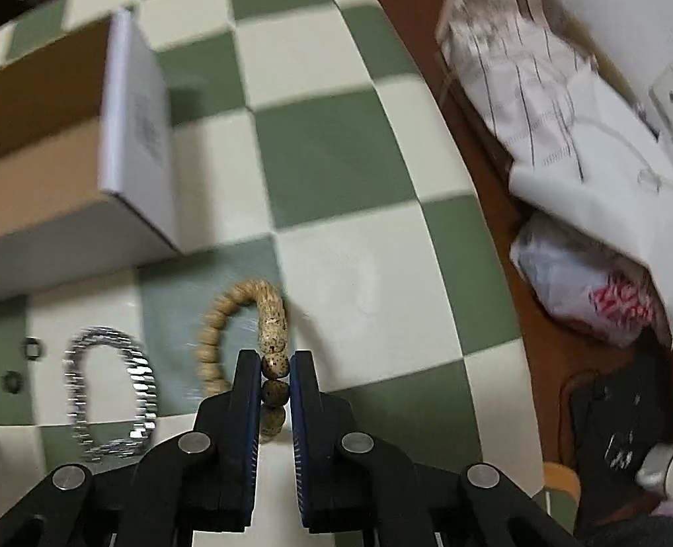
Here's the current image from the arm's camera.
How much farther off is the spot at pixel <352, 248> than the spot at pixel <448, 491>? No need to be exact. 13 cm
How much farther off is the white bag at pixel <587, 165> than the spot at pixel <89, 225>? No need to be exact. 32 cm
Let me know the depth of the spot at pixel <92, 369>. No need to be exact. 18 cm
Say the depth of the spot at pixel <350, 266>. No need to be exact. 20 cm
